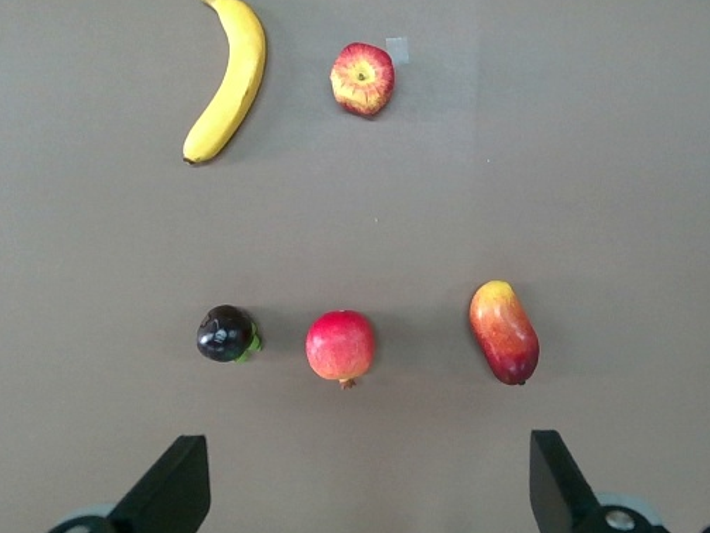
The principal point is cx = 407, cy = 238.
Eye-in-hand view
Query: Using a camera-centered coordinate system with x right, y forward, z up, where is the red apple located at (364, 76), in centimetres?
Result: [-4.5, 56.5, 16.8]
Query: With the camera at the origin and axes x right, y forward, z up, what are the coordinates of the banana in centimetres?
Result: [-19.7, 59.2, 13.8]
